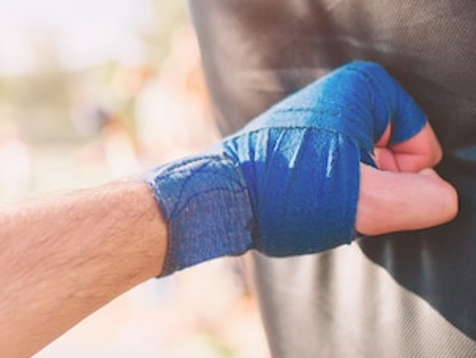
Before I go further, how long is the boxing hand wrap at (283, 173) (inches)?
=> At full length, the boxing hand wrap at (283, 173) measures close to 6.7 in.
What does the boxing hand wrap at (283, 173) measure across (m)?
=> The width of the boxing hand wrap at (283, 173) is 0.082 m.
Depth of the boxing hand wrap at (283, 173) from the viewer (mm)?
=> The boxing hand wrap at (283, 173) has a depth from the camera of 394 mm.
